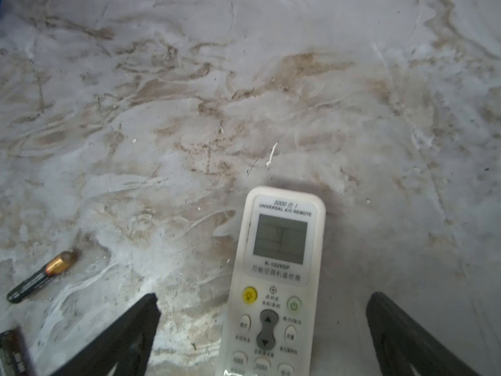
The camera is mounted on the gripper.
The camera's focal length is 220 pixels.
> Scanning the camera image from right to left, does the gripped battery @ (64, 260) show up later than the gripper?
yes
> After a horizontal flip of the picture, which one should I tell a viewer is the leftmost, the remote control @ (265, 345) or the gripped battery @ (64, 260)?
the remote control
